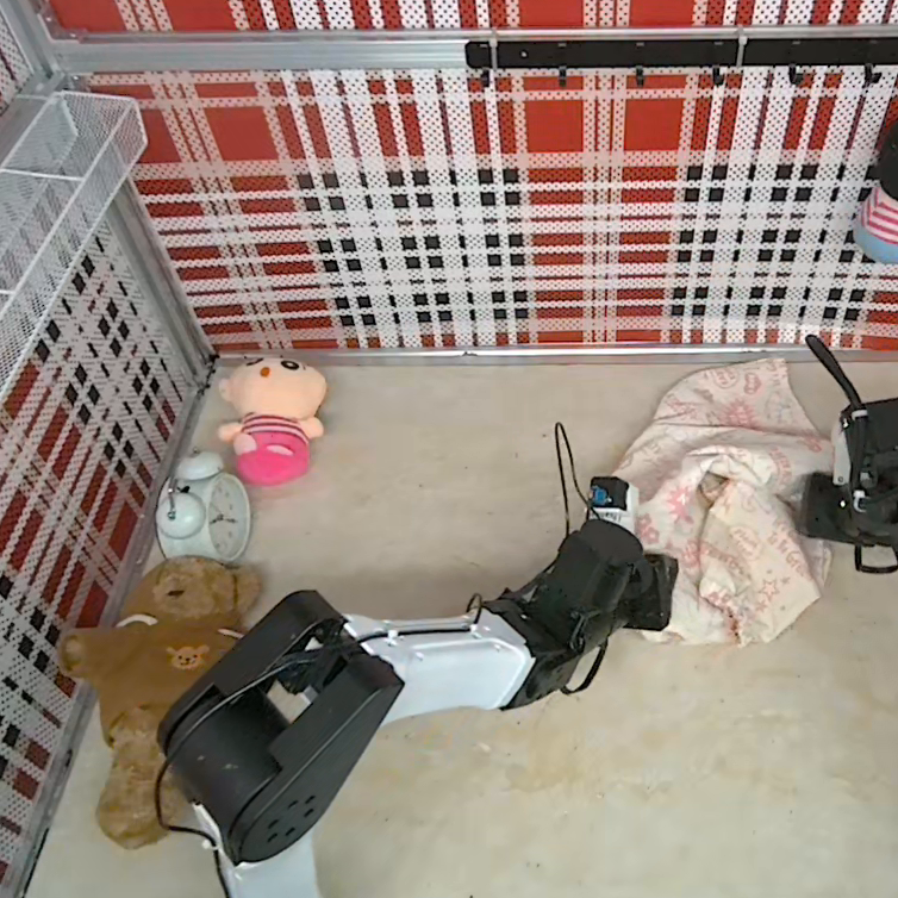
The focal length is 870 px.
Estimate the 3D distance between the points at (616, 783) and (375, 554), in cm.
37.7
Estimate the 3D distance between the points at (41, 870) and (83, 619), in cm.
26.9
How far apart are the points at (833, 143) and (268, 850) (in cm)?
92.8
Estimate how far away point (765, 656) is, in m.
0.946
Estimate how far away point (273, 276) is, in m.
1.174
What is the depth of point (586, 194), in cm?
109.4
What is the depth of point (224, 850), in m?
0.489
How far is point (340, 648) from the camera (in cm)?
53.0
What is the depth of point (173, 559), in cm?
93.9
